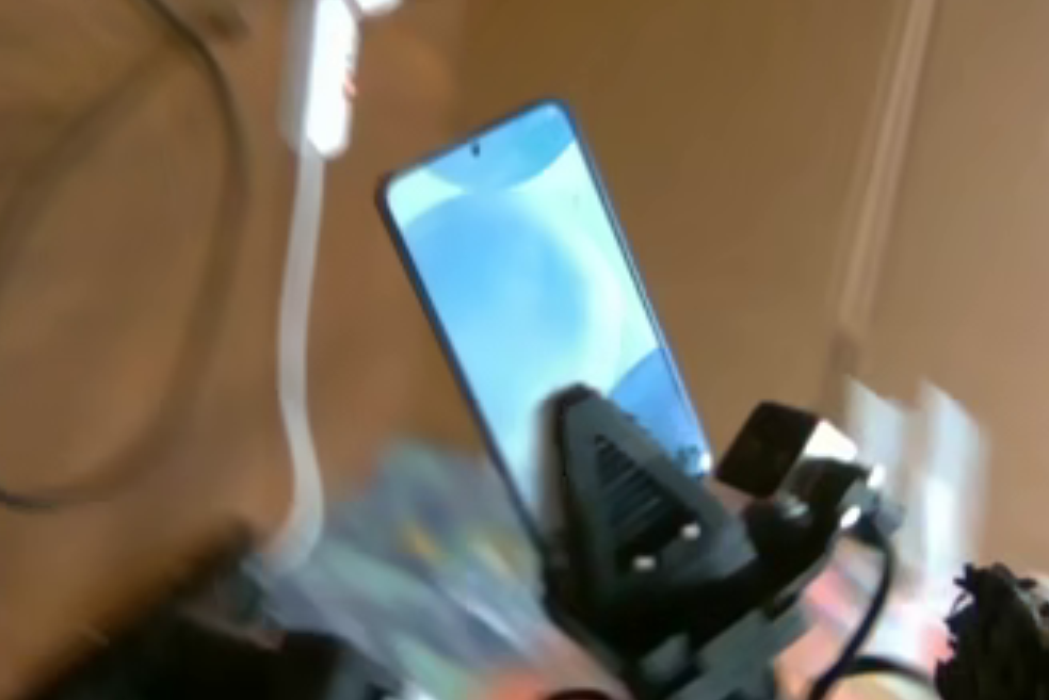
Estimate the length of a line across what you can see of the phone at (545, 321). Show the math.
Physical size ~ 7.5 cm
Edge pixels: (451, 364), (641, 279)
Apparent size = sqrt((641 - 451)**2 + (364 - 279)**2) = 208 px
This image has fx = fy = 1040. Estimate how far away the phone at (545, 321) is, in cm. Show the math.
Depth = focal length * physical size / apparent size = 1040 * 7.5 / 208 = 37.5 cm
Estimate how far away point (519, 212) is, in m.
0.35
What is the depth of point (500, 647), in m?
1.19
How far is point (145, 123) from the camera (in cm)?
55.7
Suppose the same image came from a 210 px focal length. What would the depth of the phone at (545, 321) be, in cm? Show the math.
Depth = focal length * physical size / apparent size = 210 * 7.5 / 208 = 7.6 cm
